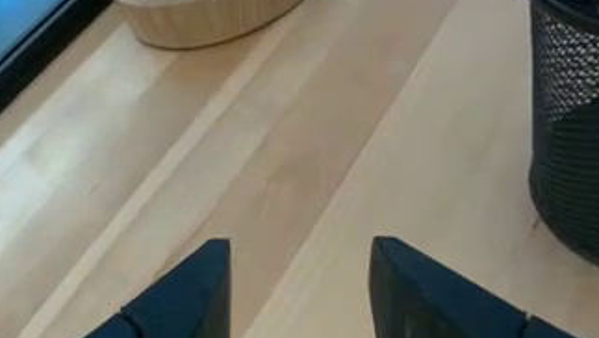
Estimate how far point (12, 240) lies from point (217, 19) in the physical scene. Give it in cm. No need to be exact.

about 16 cm

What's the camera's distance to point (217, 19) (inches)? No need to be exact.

about 13 in

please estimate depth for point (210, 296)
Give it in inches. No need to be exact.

about 3 in

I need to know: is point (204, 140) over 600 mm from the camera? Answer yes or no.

no

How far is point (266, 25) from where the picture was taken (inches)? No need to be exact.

about 14 in

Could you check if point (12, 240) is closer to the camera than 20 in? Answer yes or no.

yes

